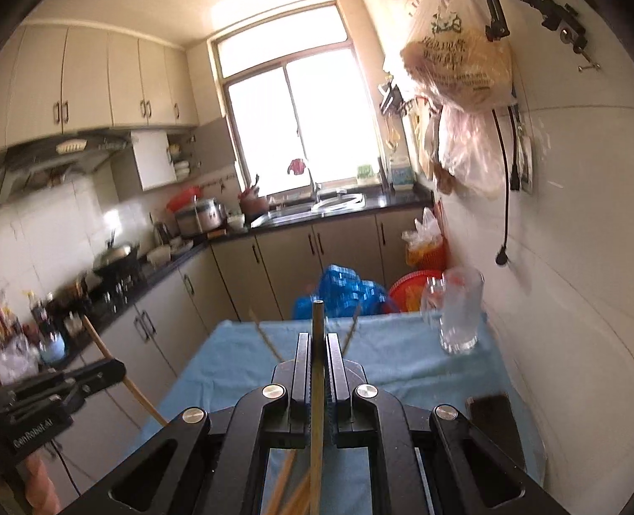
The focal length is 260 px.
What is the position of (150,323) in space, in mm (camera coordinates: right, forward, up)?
(-834, 1063, -320)

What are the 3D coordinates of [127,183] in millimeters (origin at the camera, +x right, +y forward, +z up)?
(-1285, 1356, 533)

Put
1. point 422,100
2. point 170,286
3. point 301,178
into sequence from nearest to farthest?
point 422,100 < point 170,286 < point 301,178

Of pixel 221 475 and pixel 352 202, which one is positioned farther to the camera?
pixel 352 202

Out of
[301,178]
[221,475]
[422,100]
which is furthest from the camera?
[301,178]

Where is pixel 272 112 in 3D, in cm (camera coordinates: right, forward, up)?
(-36.1, 187.0, 120.8)

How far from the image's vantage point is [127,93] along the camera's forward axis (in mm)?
1053

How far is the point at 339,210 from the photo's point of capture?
150.9 centimetres

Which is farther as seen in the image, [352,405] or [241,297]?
[241,297]

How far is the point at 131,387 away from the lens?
13.8cm

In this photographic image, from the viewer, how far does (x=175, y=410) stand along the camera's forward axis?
1.367ft

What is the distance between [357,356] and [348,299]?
1.099ft

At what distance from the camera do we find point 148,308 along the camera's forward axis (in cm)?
106.8

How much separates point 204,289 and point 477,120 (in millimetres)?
1649

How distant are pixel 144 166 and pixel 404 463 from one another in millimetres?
1892

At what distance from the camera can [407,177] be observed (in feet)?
5.507

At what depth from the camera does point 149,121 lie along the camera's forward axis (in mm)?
1288

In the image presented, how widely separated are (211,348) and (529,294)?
2.672 feet

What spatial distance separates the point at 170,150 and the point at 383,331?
195.8cm

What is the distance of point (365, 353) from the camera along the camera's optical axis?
0.505m

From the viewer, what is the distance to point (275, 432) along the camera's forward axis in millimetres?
63

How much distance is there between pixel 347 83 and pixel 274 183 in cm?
104.8
